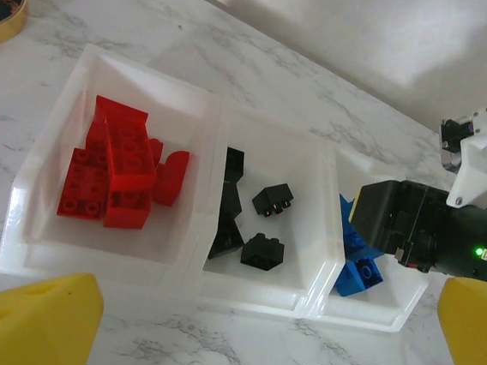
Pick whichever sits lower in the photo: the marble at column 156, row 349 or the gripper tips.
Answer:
In the photo, the marble at column 156, row 349 appears lower than the gripper tips.
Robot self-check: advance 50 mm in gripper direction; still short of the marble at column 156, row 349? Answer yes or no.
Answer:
Yes
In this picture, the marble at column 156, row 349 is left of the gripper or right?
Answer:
The marble at column 156, row 349 is positioned to the gripper's left.
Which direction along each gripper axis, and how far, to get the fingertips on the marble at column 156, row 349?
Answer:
Shift 91 mm to the left, 170 mm down and 99 mm forward.
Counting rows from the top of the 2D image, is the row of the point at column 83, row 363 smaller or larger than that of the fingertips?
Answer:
The row number is larger for the point at column 83, row 363.
